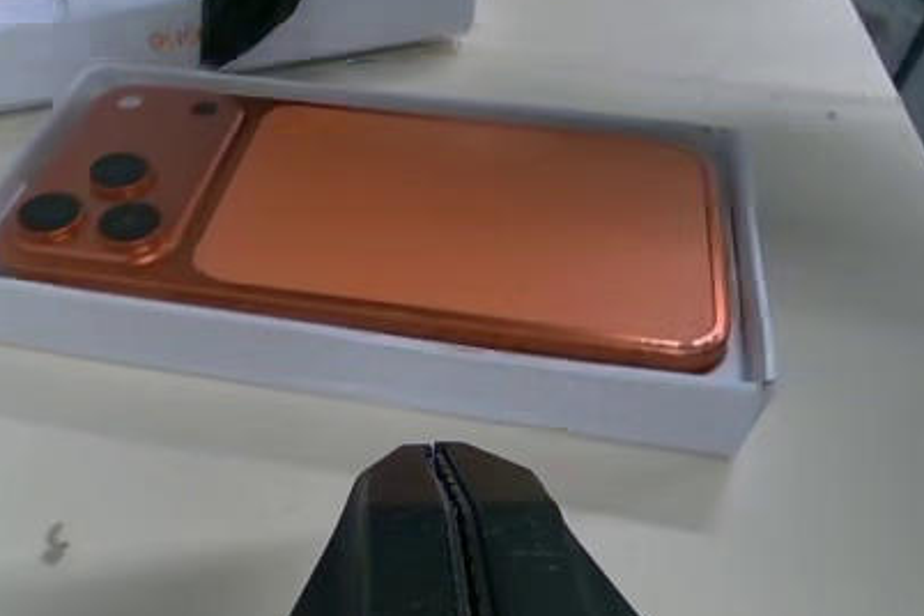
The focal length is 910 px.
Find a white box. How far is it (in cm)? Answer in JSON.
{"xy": [302, 350], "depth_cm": 19.0}
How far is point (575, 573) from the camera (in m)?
0.069
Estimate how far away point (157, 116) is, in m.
0.233
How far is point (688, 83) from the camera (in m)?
0.298
